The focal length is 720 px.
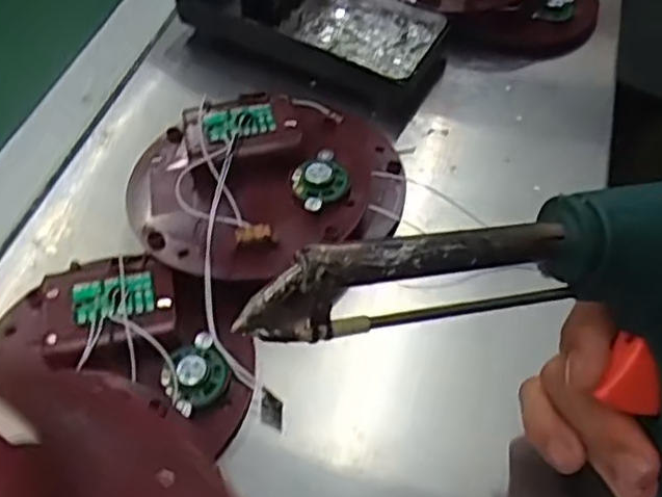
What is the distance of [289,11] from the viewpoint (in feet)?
1.58

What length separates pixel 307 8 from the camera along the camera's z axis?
1.552 feet

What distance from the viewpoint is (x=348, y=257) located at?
19.6 cm

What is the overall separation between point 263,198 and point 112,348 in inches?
3.91

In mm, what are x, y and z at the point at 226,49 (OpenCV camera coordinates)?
(-69, -130, 471)

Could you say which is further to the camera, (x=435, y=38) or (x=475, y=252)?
(x=435, y=38)

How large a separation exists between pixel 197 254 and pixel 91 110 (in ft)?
0.51

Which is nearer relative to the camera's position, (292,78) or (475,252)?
(475,252)

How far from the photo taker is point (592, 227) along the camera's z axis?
0.700 feet

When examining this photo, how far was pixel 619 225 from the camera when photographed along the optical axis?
214 mm

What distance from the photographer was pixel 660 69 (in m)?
0.80

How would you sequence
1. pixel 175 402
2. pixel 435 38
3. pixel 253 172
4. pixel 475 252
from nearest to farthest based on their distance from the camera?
pixel 475 252 → pixel 175 402 → pixel 253 172 → pixel 435 38

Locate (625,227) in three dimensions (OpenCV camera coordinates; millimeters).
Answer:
(89, -6, 214)

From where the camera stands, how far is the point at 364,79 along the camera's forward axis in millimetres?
433

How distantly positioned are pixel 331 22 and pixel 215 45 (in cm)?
7.7

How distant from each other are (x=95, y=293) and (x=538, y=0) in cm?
34.0

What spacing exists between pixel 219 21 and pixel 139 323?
22.5cm

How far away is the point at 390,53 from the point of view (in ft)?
1.49

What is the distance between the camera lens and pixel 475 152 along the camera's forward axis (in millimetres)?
426

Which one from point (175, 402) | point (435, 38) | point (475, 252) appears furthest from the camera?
point (435, 38)

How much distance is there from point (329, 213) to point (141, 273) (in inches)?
3.67

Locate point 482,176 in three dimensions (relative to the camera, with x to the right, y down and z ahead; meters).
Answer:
(0.088, -0.042, 0.412)

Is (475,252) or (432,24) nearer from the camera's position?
(475,252)
